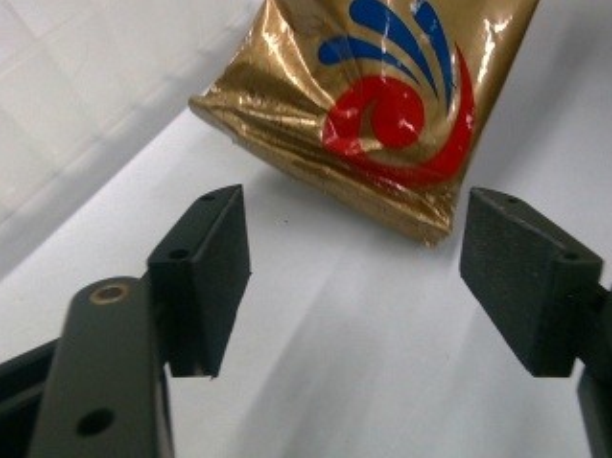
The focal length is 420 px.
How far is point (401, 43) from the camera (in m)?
0.129
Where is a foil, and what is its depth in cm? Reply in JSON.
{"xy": [353, 91], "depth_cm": 13.3}
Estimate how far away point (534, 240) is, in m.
0.081
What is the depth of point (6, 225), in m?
0.169
